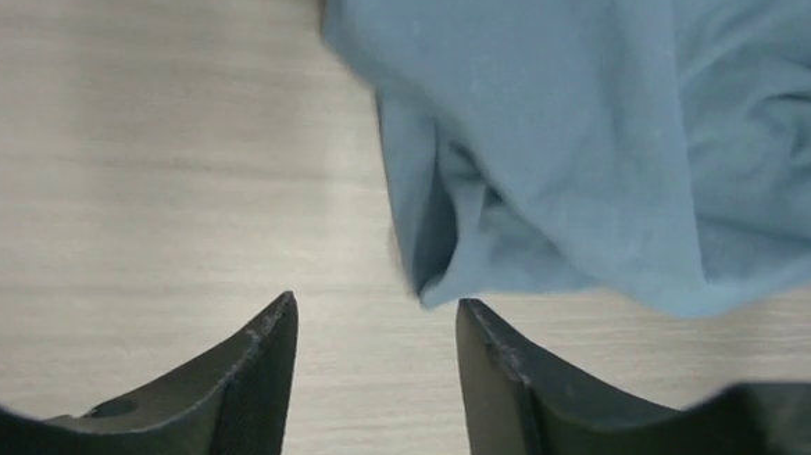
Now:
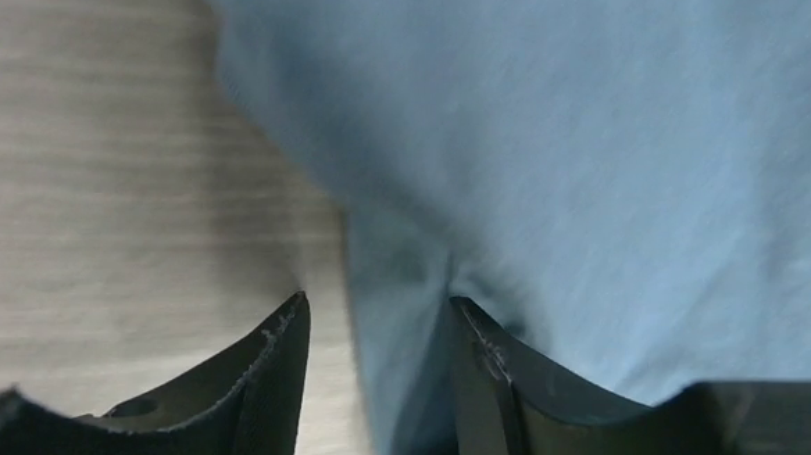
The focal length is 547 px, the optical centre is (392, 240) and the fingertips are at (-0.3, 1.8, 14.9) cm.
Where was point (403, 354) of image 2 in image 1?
[416, 193]
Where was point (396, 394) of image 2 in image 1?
[413, 222]
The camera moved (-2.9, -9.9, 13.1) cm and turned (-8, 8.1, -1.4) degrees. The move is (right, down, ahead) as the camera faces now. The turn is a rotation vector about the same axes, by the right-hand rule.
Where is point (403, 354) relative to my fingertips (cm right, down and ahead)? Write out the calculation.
In image 1: (416, 193)
Lens distortion: small
Corrected for the turn = (416, 193) rotated by (8, -8.1, 1.4) degrees = (340, 114)
Disparity in y = 114 - 354 = -240 px
Pixels from centre = 114 - 240 = -126 px
Depth = (focal length * move down - pixels from centre * move ahead) / disparity = (547 * (-9.9) - (-126) * 13.1) / (-240) = (-5415.3 - (-1650.6)) / (-240) = -3764.7 / (-240) = 15.7 cm
Right of the camera = (x - centre x) * depth / focal length = (403 - 392) * 15.7 / 547 = 0.3 cm
Down from the camera = (y - centre y) * depth / focal length = (354 - 240) * 15.7 / 547 = 3.3 cm
From the fingertips = (right, down, depth) - fingertips = (0.3, 3.3, 15.7) - (-0.3, 1.8, 14.9) = (0.6, 1.5, 0.8) cm
Is that point where the fingertips would close? maybe
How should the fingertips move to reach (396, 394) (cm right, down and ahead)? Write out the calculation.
In image 1: (413, 222)
Lens distortion: small
Corrected for the turn = (413, 222) rotated by (8, -8.1, 1.4) degrees = (336, 144)
Disparity in y = 144 - 394 = -250 px
Pixels from centre = 144 - 240 = -96 px
Depth = (focal length * move down - pixels from centre * move ahead) / disparity = (547 * (-9.9) - (-96) * 13.1) / (-250) = (-5415.3 - (-1257.6)) / (-250) = -4157.7 / (-250) = 16.6 cm
Right of the camera = (x - centre x) * depth / focal length = (396 - 392) * 16.6 / 547 = 0.1 cm
Down from the camera = (y - centre y) * depth / focal length = (394 - 240) * 16.6 / 547 = 4.7 cm
From the fingertips = (right, down, depth) - fingertips = (0.1, 4.7, 16.6) - (-0.3, 1.8, 14.9) = (0.4, 2.9, 1.7) cm
Is that point where the fingertips would close? no
